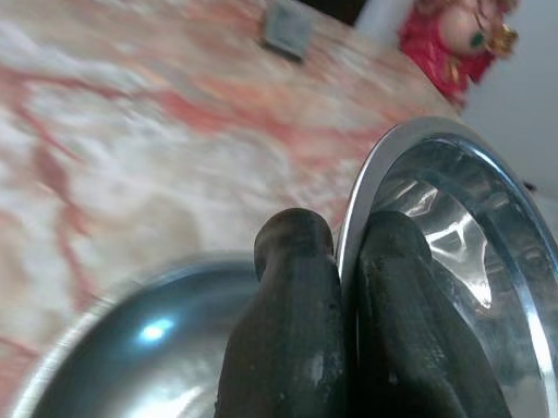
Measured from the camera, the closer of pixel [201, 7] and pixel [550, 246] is pixel [550, 246].
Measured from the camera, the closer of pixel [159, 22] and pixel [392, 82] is pixel [159, 22].
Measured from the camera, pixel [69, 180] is 250 millimeters away.
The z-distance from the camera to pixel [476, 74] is 1170 millimeters.
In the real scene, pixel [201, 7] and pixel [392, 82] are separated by 305 millimeters, point to point.
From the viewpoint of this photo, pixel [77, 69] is 330 millimeters away.
